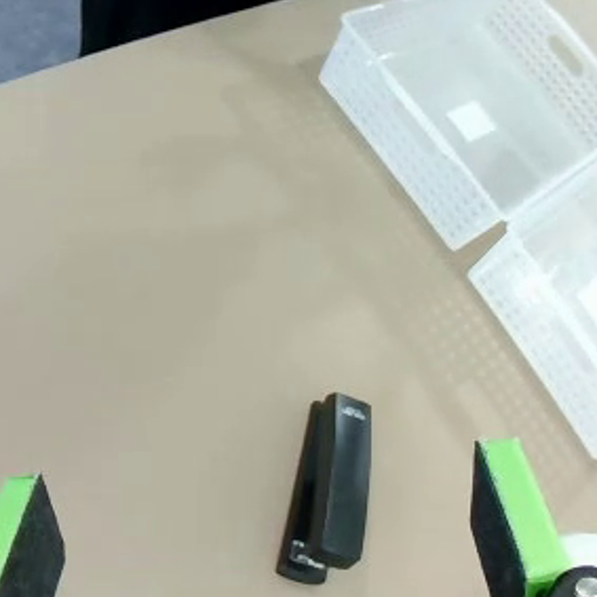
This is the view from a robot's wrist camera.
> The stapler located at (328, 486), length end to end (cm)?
12.0 cm
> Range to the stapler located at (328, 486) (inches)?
17.1 in
